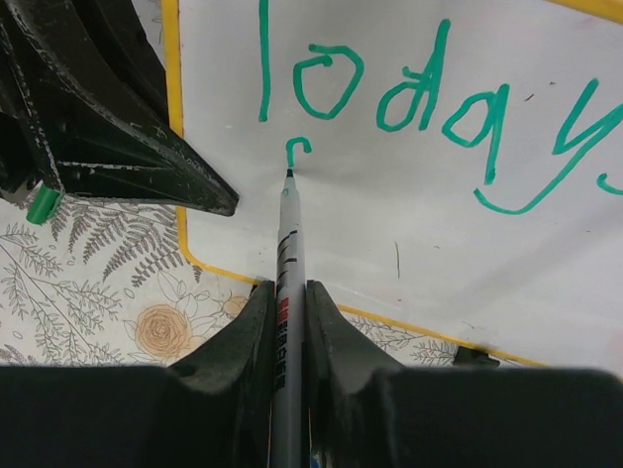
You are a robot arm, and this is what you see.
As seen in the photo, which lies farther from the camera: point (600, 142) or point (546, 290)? It's point (546, 290).
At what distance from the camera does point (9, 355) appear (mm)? 301 mm.
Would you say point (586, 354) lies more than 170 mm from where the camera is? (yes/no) Yes.
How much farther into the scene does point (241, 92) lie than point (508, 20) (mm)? Approximately 36 mm.
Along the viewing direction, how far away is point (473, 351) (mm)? Roughly 293 mm from the viewpoint.
